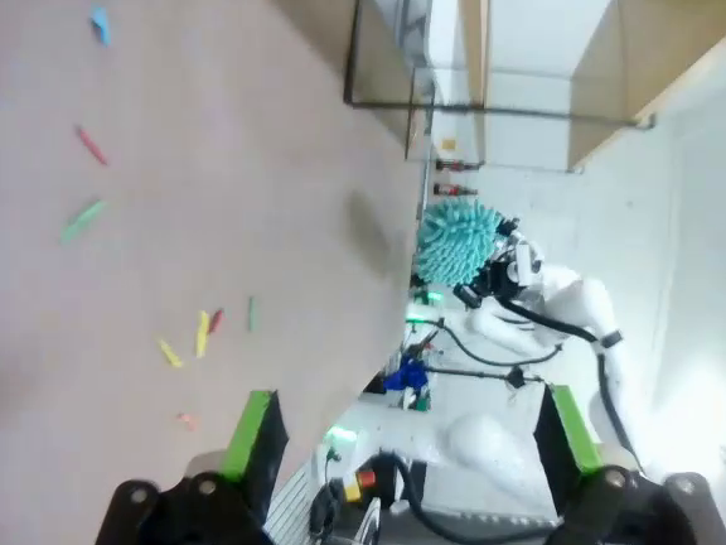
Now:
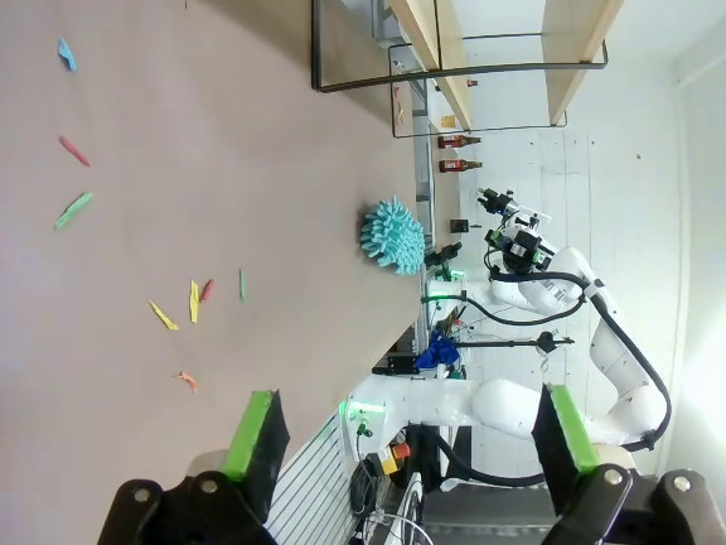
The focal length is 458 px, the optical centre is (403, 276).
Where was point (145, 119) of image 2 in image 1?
[176, 115]
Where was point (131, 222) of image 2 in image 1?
[146, 238]
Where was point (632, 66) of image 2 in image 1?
hidden
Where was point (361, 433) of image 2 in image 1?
[330, 457]
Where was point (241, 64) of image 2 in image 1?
[282, 67]
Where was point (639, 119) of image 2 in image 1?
[637, 170]
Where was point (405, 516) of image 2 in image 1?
[362, 542]
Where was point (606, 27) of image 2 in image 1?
[665, 95]
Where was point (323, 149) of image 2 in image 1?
[344, 168]
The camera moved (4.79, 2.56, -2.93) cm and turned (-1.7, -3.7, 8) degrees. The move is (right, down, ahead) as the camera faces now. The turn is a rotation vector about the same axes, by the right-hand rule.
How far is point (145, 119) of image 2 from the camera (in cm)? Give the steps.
In image 1: (176, 115)
Lens distortion: too large to triangulate
Depth ≈ 26.3 cm
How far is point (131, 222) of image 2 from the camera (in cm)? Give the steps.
In image 1: (146, 238)
Lens distortion: too large to triangulate
Depth ≈ 25.5 cm
